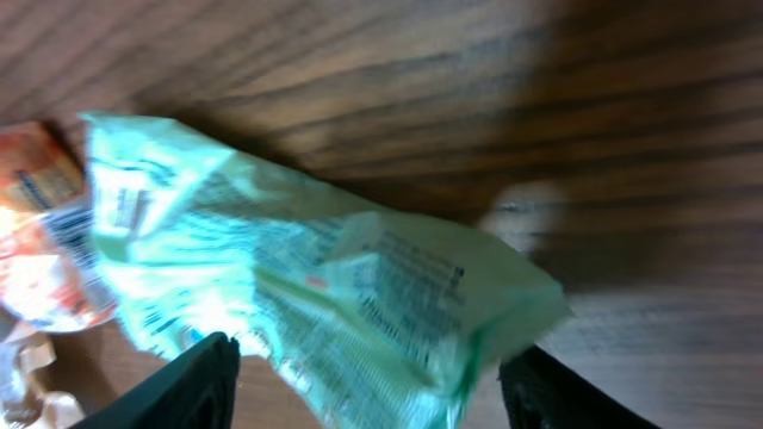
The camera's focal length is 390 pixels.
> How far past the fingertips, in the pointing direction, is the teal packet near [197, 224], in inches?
That'd be 0.7 in.
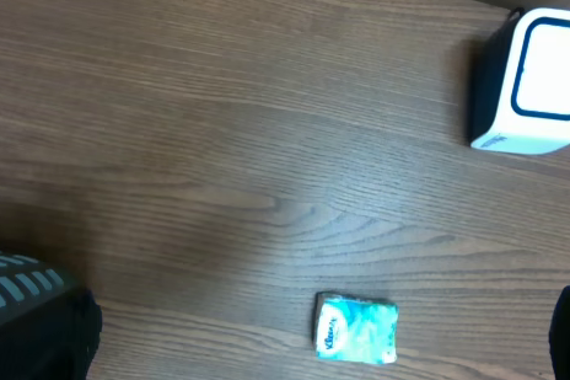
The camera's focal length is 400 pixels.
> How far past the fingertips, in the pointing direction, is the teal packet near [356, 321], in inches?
That'd be 7.7 in.
